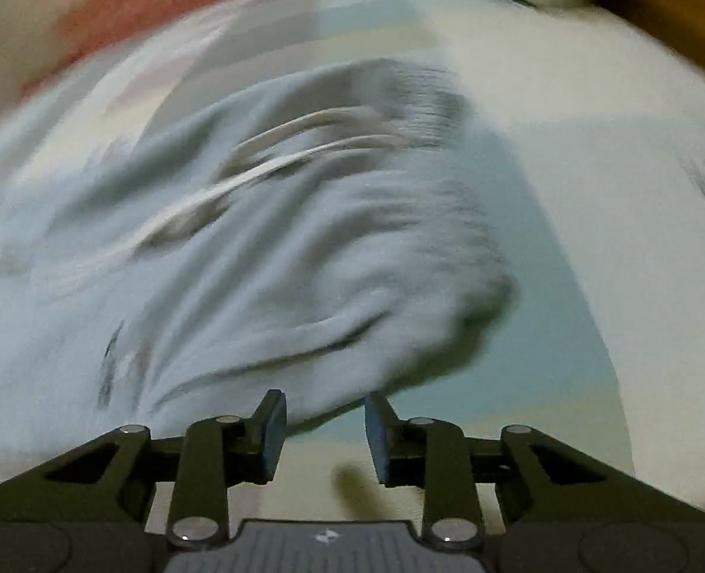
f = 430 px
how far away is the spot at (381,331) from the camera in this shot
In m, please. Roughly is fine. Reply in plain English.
It's about 0.21 meters away.
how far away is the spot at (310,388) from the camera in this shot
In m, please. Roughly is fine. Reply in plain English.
It's about 0.19 meters away.
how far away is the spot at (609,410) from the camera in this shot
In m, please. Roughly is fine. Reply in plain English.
It's about 0.17 meters away.
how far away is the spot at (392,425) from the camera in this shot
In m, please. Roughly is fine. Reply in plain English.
It's about 0.10 meters away.
